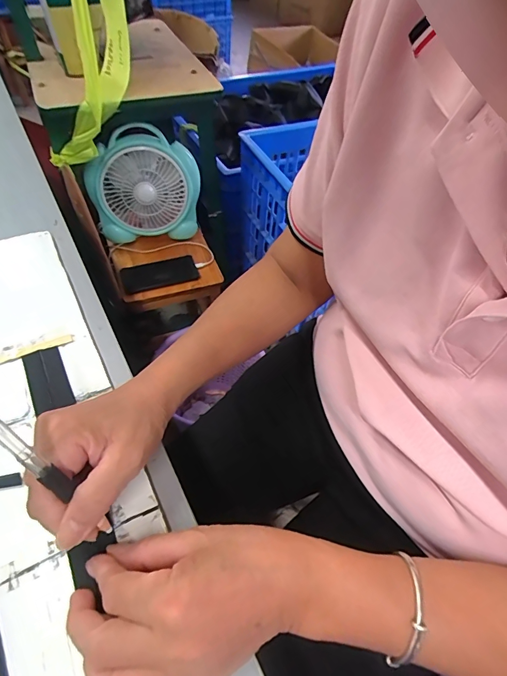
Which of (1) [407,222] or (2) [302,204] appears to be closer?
(1) [407,222]

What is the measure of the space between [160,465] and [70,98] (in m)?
0.780

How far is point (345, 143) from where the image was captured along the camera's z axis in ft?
0.809

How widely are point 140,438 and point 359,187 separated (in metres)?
0.220

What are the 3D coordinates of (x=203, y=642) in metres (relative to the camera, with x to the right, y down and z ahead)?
(-0.025, 0.156, 0.199)

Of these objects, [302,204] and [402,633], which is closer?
[402,633]

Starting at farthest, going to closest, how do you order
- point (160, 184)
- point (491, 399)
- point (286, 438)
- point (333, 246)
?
point (160, 184) > point (286, 438) > point (333, 246) > point (491, 399)

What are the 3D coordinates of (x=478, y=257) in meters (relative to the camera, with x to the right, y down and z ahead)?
(0.120, -0.043, 0.208)

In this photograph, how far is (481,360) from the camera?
22.9cm

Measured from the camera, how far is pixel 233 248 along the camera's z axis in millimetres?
1263

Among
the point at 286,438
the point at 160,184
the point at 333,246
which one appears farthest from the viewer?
the point at 160,184

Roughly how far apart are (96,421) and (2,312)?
319 mm

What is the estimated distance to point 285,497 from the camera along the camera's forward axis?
500mm

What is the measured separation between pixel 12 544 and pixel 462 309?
325 mm

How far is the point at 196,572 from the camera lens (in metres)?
0.214

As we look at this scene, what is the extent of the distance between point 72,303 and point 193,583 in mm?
413

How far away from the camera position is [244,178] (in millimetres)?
1030

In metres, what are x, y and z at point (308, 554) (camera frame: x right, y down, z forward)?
(0.034, 0.133, 0.239)

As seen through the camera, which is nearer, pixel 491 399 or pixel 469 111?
pixel 469 111

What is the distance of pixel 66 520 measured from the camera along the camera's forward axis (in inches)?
9.13

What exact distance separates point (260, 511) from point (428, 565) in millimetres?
262

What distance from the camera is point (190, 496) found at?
48.3cm

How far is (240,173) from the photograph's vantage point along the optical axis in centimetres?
102.6
